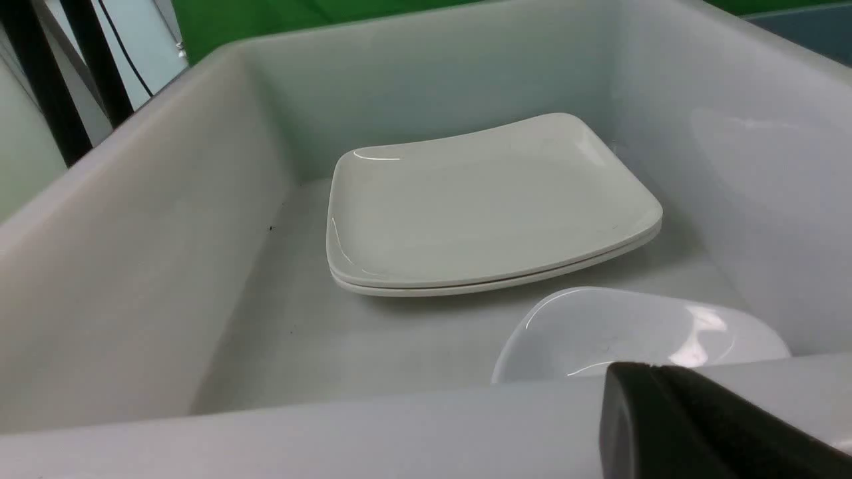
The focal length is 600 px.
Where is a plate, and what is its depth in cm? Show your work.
Location: (492, 205)
Opposite edges: (327, 233), (634, 177)
Size in pixels = √((634 − 327)² + (233 − 177)²) = 312 px
Physical size ≈ 23.0 cm
Depth = focal length × physical size / size in pixels = 600 × 23.0 / 312 = 44.2 cm
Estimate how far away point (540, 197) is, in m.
0.464
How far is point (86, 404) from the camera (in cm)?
27.6
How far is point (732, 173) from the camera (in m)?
0.367
